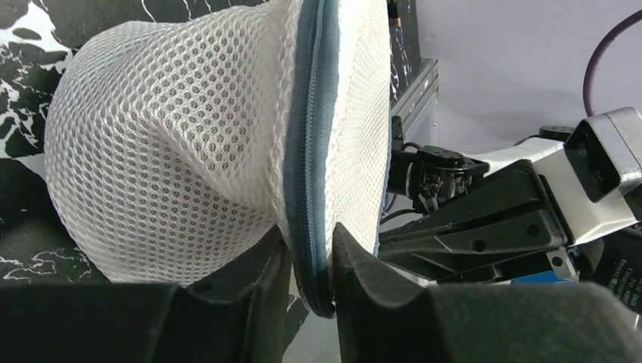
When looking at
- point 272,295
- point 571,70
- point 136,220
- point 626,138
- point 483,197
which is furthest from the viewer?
point 571,70

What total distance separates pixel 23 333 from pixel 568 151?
26.1 cm

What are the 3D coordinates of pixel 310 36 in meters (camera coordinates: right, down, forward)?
(-0.002, -0.046, 0.101)

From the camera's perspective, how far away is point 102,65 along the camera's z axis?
14.2 cm

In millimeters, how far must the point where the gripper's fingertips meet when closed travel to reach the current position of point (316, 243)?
39

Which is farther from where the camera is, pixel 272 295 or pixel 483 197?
pixel 483 197

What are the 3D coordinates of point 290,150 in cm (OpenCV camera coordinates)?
(-0.8, -1.1, 10.5)

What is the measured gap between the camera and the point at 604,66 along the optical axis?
48.3 cm

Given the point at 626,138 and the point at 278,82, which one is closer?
the point at 278,82

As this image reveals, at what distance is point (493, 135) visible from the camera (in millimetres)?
656

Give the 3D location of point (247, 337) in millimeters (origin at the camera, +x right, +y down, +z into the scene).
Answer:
(-13, 30, 63)

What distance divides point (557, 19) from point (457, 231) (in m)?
0.457

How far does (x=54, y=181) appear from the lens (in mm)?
145

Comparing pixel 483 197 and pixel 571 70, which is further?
pixel 571 70

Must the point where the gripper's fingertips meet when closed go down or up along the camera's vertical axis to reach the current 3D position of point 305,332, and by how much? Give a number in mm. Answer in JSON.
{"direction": "down", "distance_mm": 171}

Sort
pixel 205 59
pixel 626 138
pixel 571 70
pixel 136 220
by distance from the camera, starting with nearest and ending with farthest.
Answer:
1. pixel 205 59
2. pixel 136 220
3. pixel 626 138
4. pixel 571 70

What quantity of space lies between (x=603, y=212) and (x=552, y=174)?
3.5 centimetres

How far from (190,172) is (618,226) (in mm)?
240

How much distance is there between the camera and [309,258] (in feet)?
0.362

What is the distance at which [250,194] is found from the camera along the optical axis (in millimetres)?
123

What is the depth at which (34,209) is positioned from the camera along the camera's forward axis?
16.7cm

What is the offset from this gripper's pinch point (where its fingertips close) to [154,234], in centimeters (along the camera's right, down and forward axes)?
(-7.2, 0.6, 0.1)

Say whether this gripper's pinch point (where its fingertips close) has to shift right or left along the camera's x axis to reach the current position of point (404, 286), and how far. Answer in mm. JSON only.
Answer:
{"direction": "right", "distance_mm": 23}

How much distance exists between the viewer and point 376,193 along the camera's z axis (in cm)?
18.4

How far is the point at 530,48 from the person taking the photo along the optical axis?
52.0 centimetres

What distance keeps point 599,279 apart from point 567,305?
0.903 feet

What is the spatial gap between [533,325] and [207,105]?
121mm
